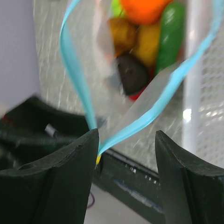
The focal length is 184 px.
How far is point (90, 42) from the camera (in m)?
0.45
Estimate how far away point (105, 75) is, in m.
0.25
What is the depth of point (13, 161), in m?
0.21
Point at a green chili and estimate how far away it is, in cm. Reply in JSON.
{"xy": [168, 32], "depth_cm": 23.2}
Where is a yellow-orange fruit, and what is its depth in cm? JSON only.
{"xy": [147, 42], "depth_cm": 27.0}
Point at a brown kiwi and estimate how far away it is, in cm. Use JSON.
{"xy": [122, 32], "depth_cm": 26.9}
